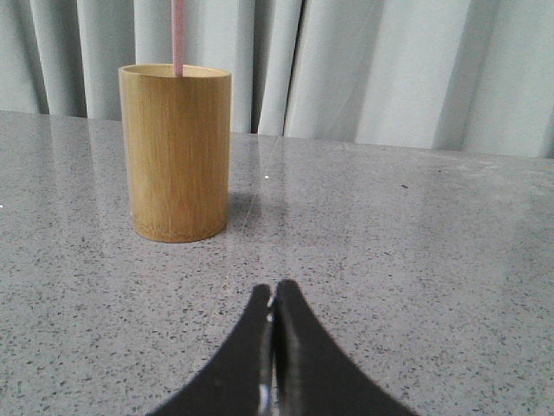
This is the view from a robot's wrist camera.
| true distance pixel (109, 78) to pixel (454, 354) (millimetres) | 653 |
| camera-to-pixel (109, 78) distance (millimetres) | 700 |
| camera depth of pixel (445, 371) (millimetres) | 231 |
| pixel (454, 354) camera range (millimetres) | 243 |
| estimated depth of pixel (179, 297) (millimetres) | 275 |
| pixel (525, 137) depth value (millimetres) | 666 |
| pixel (67, 204) observed depth (millimetres) | 392 |
| pixel (512, 169) depth (millimetres) | 597 |
